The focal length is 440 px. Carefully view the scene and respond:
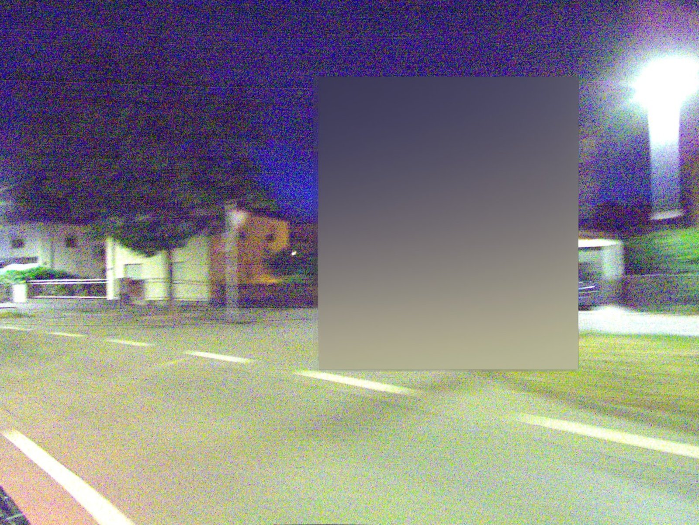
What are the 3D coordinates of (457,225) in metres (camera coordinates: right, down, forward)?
(4.49, -1.53, 18.58)

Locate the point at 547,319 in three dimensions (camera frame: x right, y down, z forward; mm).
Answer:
(5043, 1418, 11452)

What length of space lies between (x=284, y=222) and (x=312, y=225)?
75.8 feet

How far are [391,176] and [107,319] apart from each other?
12.7m

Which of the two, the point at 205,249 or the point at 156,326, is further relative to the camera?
the point at 205,249

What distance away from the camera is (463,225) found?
15505mm

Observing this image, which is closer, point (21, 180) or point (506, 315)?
point (506, 315)

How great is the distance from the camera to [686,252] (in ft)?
44.9

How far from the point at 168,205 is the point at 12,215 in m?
28.3

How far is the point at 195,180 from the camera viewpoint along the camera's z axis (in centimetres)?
1492

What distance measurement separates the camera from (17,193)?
3541cm

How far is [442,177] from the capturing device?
741 inches

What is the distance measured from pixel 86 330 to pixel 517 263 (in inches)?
599

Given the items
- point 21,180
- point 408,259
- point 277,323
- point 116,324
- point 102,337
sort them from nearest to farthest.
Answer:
1. point 102,337
2. point 277,323
3. point 116,324
4. point 408,259
5. point 21,180

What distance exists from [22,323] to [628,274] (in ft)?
65.9

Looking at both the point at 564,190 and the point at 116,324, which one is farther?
the point at 116,324

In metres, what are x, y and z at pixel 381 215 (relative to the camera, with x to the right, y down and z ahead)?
(1.43, -2.05, 19.94)

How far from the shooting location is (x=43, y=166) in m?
14.1

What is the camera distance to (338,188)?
2089cm

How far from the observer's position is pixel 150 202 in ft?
48.0

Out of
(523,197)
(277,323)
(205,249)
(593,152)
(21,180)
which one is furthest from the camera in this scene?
(21,180)

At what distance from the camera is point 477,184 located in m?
18.4

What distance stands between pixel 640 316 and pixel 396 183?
10.9 meters
